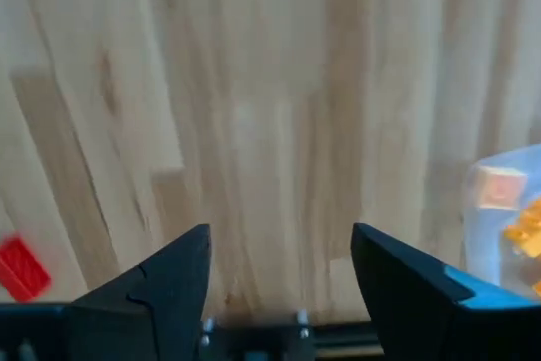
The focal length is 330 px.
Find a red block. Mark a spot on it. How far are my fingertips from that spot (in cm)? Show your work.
Where the fingertips would meet: pixel (284, 236), depth ≈ 10.9 cm
Red block: pixel (12, 264), depth ≈ 33.0 cm
Ahead = object depth − fingertip depth = 33.0 − 10.9 = 22.1 cm
Right of the fingertips ≈ -25.8 cm
Down from the fingertips ≈ 6.7 cm
Straight-line distance = √(ahead² + right² + down²) = √(22.1² + (-25.8)² + 6.7²) = 34.6 cm
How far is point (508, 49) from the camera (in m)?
0.259
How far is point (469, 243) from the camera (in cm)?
32.8
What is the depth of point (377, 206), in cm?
31.5
